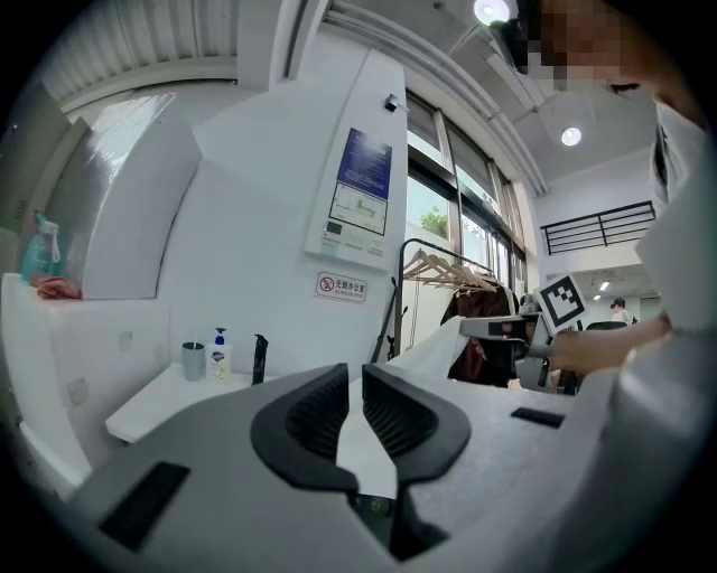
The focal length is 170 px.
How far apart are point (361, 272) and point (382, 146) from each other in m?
0.874

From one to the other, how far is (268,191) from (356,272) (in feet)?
1.881

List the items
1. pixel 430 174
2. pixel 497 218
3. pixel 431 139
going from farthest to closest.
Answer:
pixel 497 218 → pixel 431 139 → pixel 430 174

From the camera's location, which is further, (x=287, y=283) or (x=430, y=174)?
(x=430, y=174)

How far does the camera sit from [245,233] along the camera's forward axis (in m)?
0.629

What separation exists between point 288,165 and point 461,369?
1669 mm

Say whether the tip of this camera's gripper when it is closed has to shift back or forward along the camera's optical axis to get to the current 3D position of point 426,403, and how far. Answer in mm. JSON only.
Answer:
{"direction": "back", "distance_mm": 55}

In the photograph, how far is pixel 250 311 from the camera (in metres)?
0.622

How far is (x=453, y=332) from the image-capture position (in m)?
0.240

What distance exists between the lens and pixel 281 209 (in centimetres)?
69.7

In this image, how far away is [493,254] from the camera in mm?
2041

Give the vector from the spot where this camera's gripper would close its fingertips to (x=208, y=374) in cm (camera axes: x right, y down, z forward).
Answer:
(-51.6, 26.3, 31.9)

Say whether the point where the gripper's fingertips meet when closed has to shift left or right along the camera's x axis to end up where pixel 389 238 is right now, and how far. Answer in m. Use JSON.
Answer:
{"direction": "right", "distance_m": 0.168}

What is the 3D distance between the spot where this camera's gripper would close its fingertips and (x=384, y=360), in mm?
784

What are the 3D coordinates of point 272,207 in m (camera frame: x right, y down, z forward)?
(-0.377, -0.343, 0.681)

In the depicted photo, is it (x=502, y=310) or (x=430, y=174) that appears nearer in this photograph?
(x=502, y=310)

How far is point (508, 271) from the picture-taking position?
2374 mm

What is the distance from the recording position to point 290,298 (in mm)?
696

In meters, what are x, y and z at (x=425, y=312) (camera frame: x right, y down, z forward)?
(0.569, 0.246, 1.324)

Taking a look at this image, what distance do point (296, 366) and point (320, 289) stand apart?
365mm

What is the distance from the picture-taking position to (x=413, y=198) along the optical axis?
157.7cm

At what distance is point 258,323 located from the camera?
63.1 cm

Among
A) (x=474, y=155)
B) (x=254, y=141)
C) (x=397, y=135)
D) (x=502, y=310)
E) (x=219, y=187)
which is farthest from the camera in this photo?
(x=474, y=155)

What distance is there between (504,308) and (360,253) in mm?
959

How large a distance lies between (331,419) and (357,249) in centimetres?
75.3

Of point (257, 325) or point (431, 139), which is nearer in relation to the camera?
point (257, 325)

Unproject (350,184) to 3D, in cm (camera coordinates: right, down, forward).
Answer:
(-3.2, -51.8, 80.5)
